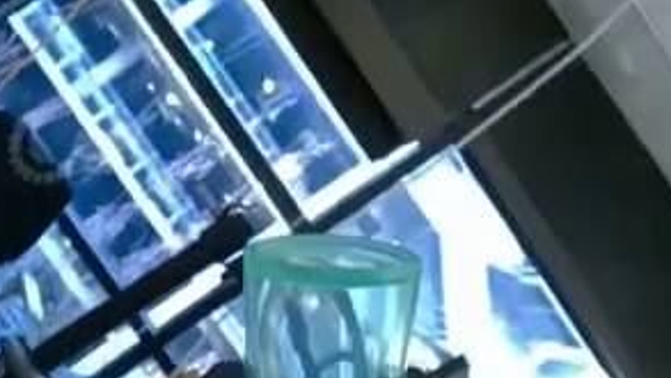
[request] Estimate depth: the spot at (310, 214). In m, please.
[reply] About 3.454 m.
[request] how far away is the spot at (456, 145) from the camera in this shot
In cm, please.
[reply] About 329.1 cm.
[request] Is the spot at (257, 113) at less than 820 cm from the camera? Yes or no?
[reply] Yes.
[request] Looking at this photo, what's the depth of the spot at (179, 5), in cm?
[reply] About 347.4 cm.
